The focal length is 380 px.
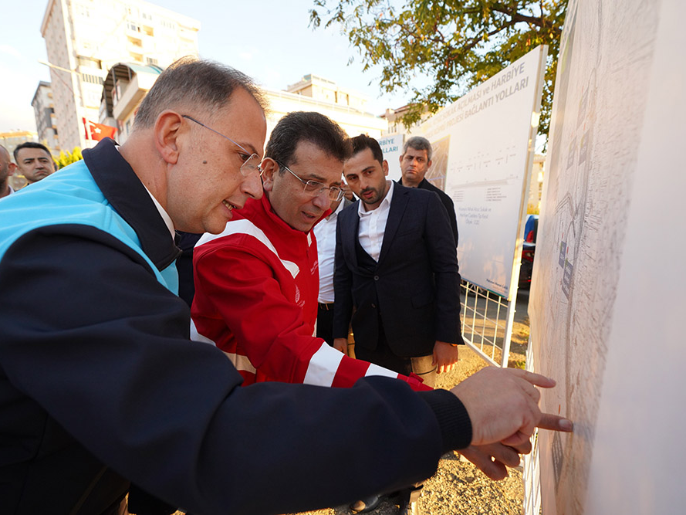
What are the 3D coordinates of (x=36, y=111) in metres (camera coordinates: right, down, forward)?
(-57.26, -27.27, 69.66)

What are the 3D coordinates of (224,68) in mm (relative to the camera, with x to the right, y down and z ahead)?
(-402, -639, 1278)

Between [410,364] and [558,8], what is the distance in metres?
4.19

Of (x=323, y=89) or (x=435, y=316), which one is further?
(x=323, y=89)

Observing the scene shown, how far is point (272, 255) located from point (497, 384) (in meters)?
1.01

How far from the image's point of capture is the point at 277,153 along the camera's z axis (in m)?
1.85

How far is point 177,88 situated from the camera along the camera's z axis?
1.18 meters

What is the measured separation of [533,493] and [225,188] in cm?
217

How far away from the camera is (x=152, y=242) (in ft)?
3.24

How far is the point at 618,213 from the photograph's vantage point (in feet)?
2.11

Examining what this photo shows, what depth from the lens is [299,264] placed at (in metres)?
1.91

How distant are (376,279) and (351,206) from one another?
706 millimetres

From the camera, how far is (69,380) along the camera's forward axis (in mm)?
628

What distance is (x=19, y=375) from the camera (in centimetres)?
64

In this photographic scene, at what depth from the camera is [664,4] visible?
530 mm

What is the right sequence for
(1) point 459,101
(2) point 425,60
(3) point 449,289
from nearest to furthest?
(3) point 449,289 → (1) point 459,101 → (2) point 425,60

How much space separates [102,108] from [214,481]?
3724 cm

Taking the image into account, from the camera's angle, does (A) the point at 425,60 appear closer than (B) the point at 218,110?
No

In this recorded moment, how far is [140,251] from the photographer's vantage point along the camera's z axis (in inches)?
33.4

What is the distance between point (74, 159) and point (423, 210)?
70.8 ft

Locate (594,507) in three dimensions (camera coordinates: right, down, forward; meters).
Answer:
(0.43, 0.43, 0.66)

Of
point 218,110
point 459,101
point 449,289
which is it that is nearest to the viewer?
point 218,110

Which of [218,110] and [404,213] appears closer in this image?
[218,110]
